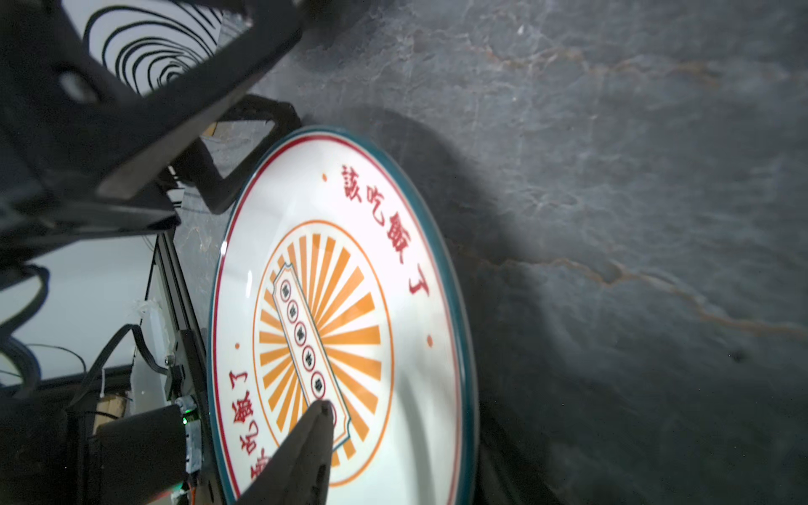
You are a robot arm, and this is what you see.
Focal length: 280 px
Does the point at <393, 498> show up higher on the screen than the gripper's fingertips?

No.

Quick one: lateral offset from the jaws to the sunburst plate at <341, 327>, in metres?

0.022 metres left.

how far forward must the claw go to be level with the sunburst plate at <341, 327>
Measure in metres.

Approx. 0.037 metres.

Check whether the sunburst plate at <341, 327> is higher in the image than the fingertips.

Yes.

